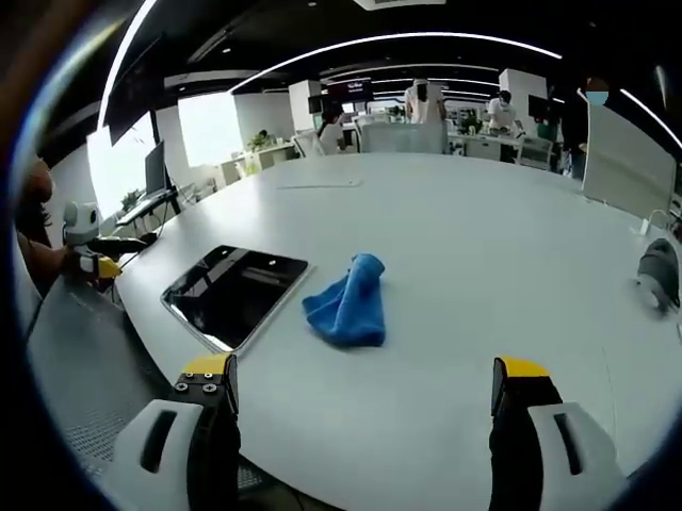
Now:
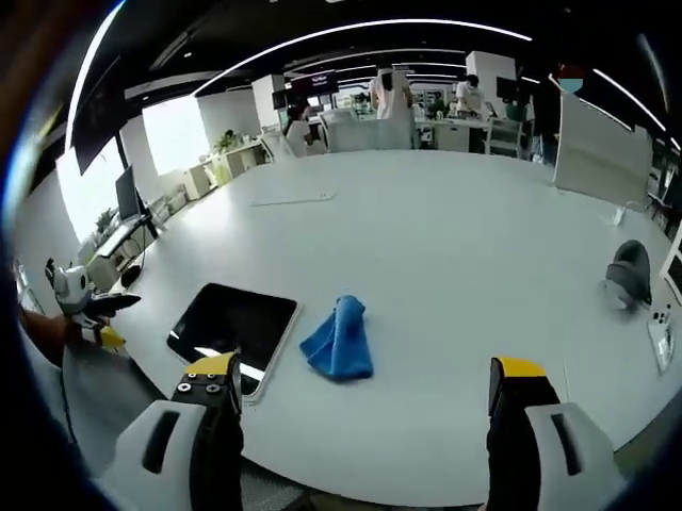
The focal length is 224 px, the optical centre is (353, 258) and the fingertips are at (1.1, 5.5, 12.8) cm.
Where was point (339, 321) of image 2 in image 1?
[352, 276]
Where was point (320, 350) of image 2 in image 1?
[324, 307]
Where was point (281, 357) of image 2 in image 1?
[280, 313]
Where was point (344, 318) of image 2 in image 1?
[359, 274]
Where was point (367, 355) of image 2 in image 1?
[380, 316]
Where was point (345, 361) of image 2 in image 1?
[352, 319]
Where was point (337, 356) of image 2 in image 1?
[343, 312]
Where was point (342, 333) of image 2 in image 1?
[354, 289]
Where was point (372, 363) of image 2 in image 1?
[385, 326]
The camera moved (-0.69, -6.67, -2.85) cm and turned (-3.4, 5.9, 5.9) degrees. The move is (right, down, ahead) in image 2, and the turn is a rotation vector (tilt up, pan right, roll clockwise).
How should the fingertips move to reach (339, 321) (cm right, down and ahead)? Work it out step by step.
Match in image 1: (352, 276)
Lens distortion: small
With the camera's turn undone = (352, 276) rotated by (3.4, -5.9, -5.9) degrees = (330, 264)
Shift in y = 264 - 321 = -57 px
Pixels from centre = 264 - 258 = 6 px
Depth = (focal length * move down - pixels from centre * move ahead) / shift = (224 * (-6.67) - 6 * (-2.85)) / (-57) = (-1494.08 - (-17.1)) / (-57) = -1476.98 / (-57) = 25.9 cm
Right of the camera: about -1.6 cm
Down from the camera: about 7.5 cm
From the fingertips = (right, down, depth) - fingertips = (-1.6, 7.5, 25.9) - (1.1, 5.5, 12.8) = (-2.7, 2.0, 13.1) cm
Between the fingers? no
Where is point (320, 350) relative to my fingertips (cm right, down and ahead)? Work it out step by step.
Match in image 1: (324, 307)
Lens distortion: too large to triangulate
Depth: about 23.9 cm
Right of the camera: about -3.8 cm
Down from the camera: about 10.6 cm
From the fingertips = (right, down, depth) - fingertips = (-3.8, 10.6, 23.9) - (1.1, 5.5, 12.8) = (-4.9, 5.1, 11.1) cm
Between the fingers? no
